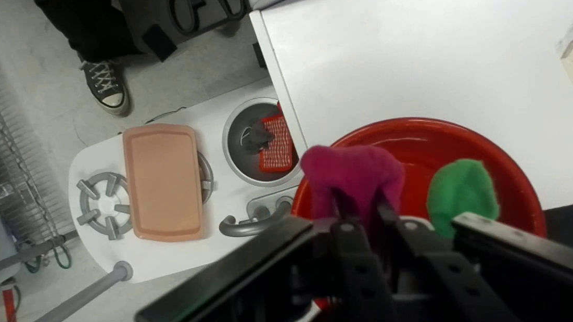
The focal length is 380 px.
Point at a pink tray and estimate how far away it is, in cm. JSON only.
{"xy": [166, 183], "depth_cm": 73.3}
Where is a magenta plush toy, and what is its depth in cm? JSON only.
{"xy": [356, 168], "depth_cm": 17.3}
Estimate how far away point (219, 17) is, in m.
0.436
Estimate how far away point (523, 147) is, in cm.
28.0
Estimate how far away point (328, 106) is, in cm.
30.4
